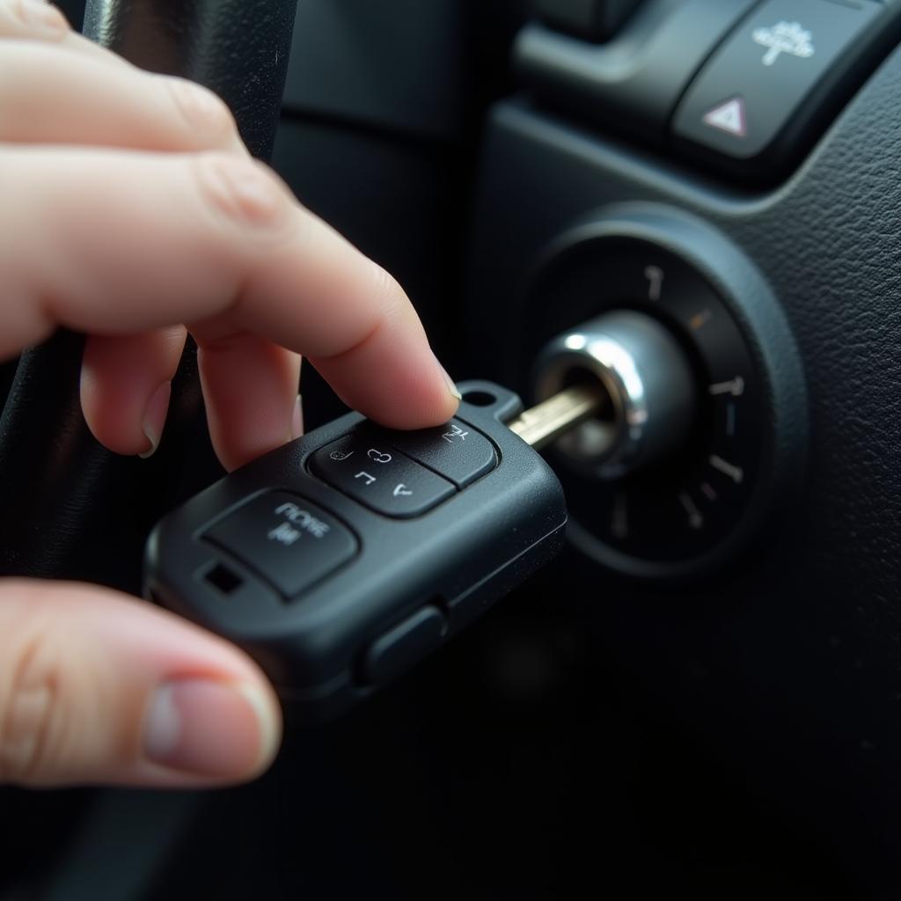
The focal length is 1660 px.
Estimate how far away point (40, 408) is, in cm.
23.3
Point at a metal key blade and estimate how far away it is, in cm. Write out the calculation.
Location: (559, 414)
Edge pixels: (517, 435), (604, 391)
Span in pixels = sqrt((604 - 517)^2 + (435 - 391)^2) = 97 px
Physical span ≈ 1.7 cm
Distance from the camera = focal length * physical span / span in pixels = 1660 * 1.7 / 97 = 29.1 cm
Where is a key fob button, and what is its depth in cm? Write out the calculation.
Location: (285, 539)
Edge pixels: (209, 529), (353, 554)
Span in pixels = sqrt((353 - 209)^2 + (554 - 529)^2) = 146 px
Physical span ≈ 1.9 cm
Distance from the camera = focal length * physical span / span in pixels = 1660 * 1.9 / 146 = 21.6 cm
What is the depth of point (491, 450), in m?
0.243
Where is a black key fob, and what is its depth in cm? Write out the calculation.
Location: (361, 548)
Edge pixels: (173, 609), (555, 476)
Span in pixels = sqrt((555 - 173)^2 + (609 - 476)^2) = 404 px
Physical span ≈ 5.4 cm
Distance from the camera = focal length * physical span / span in pixels = 1660 * 5.4 / 404 = 22.2 cm
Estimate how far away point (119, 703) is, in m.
0.196
